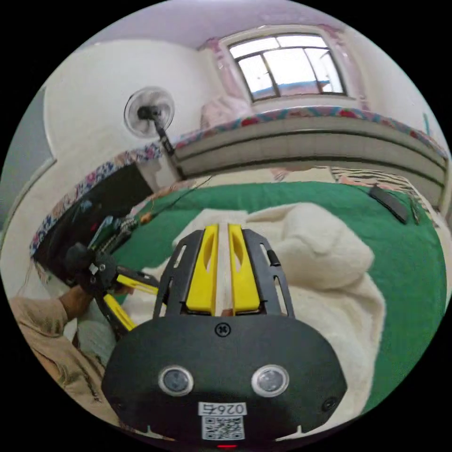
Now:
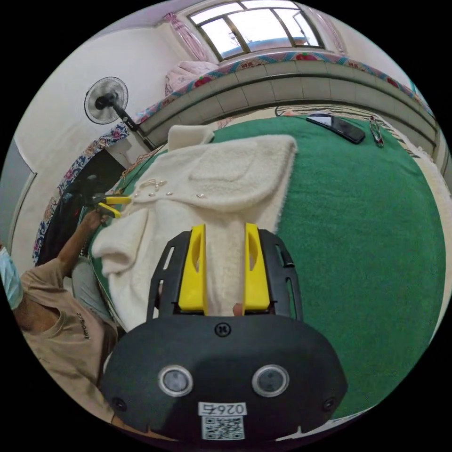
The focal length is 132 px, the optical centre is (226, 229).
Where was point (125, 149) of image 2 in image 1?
[155, 170]
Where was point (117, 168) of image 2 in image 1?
[144, 189]
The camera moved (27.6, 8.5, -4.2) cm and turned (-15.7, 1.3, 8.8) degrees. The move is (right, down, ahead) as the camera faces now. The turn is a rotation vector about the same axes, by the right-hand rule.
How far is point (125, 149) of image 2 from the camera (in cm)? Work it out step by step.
In image 1: (155, 170)
Lens distortion: too large to triangulate
Depth ~ 140.5 cm
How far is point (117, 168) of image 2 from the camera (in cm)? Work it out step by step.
In image 1: (144, 189)
Lens distortion: too large to triangulate
Depth ~ 134.0 cm
